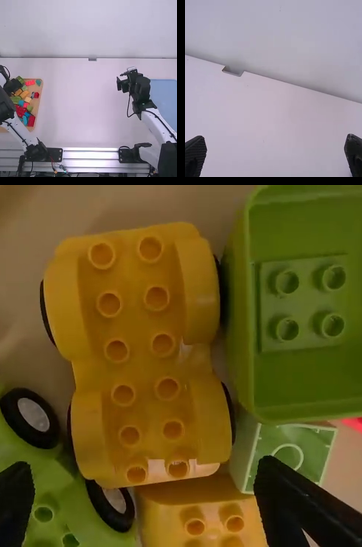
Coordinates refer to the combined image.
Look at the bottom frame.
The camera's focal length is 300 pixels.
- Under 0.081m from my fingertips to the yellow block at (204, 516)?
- yes
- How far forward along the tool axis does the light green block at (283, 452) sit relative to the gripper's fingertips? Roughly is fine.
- approx. 2cm
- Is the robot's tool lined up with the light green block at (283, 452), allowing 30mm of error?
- no
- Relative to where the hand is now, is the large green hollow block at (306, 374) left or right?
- right
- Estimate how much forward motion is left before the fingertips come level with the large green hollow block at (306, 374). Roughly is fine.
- approx. 2cm
